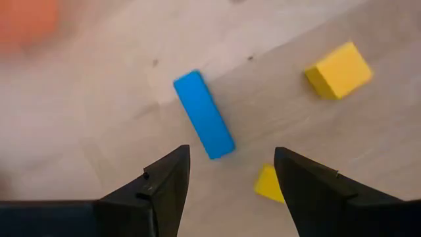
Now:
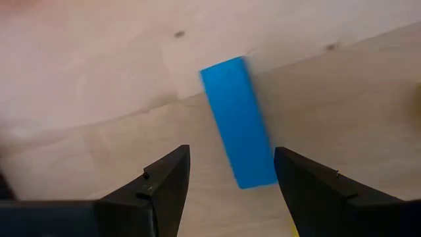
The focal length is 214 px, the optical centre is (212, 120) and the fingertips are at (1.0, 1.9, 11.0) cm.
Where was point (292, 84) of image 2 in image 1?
[232, 84]
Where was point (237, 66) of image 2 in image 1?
[195, 76]
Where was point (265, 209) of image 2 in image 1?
[230, 174]
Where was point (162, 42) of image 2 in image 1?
[144, 68]
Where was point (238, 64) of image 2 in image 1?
[196, 74]
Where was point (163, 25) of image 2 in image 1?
[144, 55]
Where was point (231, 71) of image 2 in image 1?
[192, 79]
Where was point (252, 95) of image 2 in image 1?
[209, 96]
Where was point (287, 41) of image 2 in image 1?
[223, 58]
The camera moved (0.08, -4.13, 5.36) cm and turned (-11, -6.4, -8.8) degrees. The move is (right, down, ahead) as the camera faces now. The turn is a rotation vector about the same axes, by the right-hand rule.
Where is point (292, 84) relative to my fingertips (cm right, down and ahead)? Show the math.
Match in image 1: (232, 84)
Lens distortion: small
Corrected for the turn = (232, 84) rotated by (11, 6.4, 8.8) degrees = (267, 45)
Parallax in y = 45 − 84 = -39 px
Pixels from centre = 45 − 120 = -75 px
Depth = (focal length × move down − pixels from centre × move ahead) / parallax = (214 × (-4.13) − (-75) × 5.36) / (-39) = (-883.82 − (-402)) / (-39) = -481.82 / (-39) = 12.4 cm
Right of the camera = (x − centre x) × depth / focal length = (292 − 212) × 12.4 / 214 = 4.6 cm
Down from the camera = (y − centre y) × depth / focal length = (84 − 120) × 12.4 / 214 = -2.1 cm
Offset = (right, down, depth) − fingertips = (4.6, -2.1, 12.4) − (1.0, 1.9, 11.0) = (3.6, -4.0, 1.4) cm
Is that point where the fingertips would close? no
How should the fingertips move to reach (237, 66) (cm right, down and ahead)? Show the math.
Match in image 1: (195, 76)
Lens distortion: small
Corrected for the turn = (195, 76) rotated by (11, 6.4, 8.8) degrees = (229, 31)
Parallax in y = 31 − 66 = -35 px
Pixels from centre = 31 − 120 = -89 px
Depth = (focal length × move down − pixels from centre × move ahead) / parallax = (214 × (-4.13) − (-89) × 5.36) / (-35) = (-883.82 − (-477.04)) / (-35) = -406.78 / (-35) = 11.6 cm
Right of the camera = (x − centre x) × depth / focal length = (237 − 212) × 11.6 / 214 = 1.4 cm
Down from the camera = (y − centre y) × depth / focal length = (66 − 120) × 11.6 / 214 = -2.9 cm
Offset = (right, down, depth) − fingertips = (1.4, -2.9, 11.6) − (1.0, 1.9, 11.0) = (0.4, -4.8, 0.6) cm
Is that point where the fingertips would close? no
